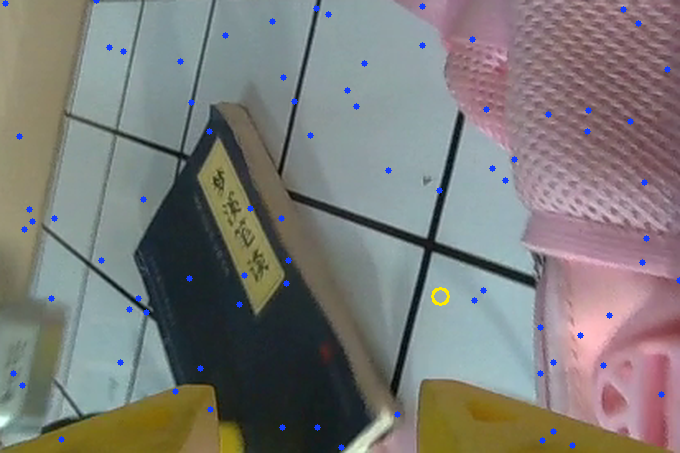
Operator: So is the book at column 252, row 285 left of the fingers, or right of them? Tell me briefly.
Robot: That's left.
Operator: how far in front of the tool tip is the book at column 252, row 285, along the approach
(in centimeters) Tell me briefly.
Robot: 18.6 cm forward.
